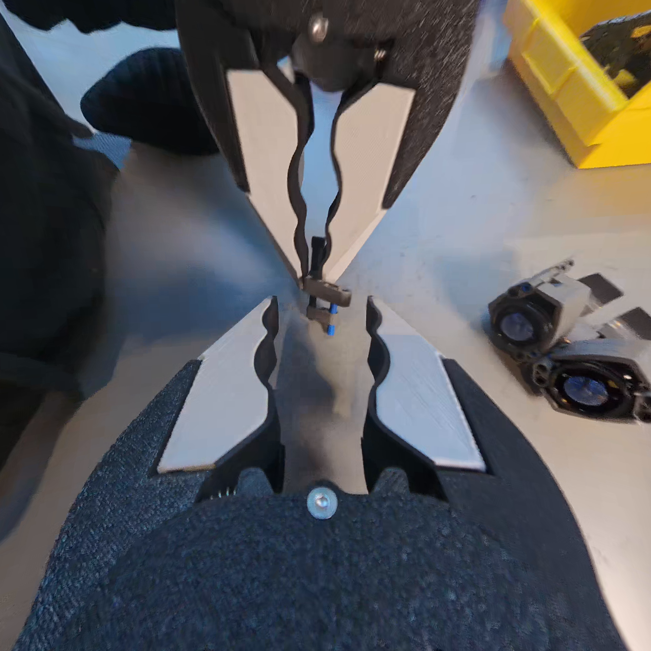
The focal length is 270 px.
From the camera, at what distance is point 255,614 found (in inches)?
1.54

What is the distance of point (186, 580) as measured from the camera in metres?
0.042

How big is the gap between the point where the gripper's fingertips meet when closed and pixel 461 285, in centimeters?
10.9

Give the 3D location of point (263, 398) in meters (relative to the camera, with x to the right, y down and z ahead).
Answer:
(-0.018, 0.021, 0.078)

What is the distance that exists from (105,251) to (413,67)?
24.2 cm

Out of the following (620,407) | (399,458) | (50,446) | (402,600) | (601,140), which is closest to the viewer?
(402,600)

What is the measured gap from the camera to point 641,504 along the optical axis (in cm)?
14.4

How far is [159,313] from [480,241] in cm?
24.6

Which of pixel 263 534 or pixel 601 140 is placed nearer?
pixel 263 534

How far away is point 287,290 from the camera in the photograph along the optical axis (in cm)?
19.9

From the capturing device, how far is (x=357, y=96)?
93mm

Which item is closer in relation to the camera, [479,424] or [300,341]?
[479,424]

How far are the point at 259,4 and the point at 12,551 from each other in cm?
26.1

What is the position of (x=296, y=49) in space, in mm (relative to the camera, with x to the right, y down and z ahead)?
(-11, -102, 101)

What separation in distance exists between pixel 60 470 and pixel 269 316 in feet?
0.518

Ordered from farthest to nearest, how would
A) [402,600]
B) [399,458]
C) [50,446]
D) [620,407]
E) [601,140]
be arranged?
[601,140] → [50,446] → [620,407] → [399,458] → [402,600]

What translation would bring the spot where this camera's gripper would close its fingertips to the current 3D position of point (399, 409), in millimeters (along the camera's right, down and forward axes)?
(20, 37, -78)

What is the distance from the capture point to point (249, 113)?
0.330ft

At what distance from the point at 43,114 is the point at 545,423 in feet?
1.158

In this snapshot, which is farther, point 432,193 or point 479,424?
point 432,193

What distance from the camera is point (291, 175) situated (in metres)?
0.118

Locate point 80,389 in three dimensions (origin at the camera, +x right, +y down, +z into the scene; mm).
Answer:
(-155, 40, 172)

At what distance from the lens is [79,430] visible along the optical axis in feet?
0.540

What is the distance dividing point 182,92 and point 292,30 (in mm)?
239

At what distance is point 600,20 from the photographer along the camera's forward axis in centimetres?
28.7

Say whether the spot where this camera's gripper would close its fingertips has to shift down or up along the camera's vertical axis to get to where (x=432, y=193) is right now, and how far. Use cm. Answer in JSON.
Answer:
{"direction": "up", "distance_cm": 9.8}

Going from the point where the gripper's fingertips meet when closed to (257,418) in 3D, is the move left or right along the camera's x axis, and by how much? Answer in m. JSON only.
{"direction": "left", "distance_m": 0.018}
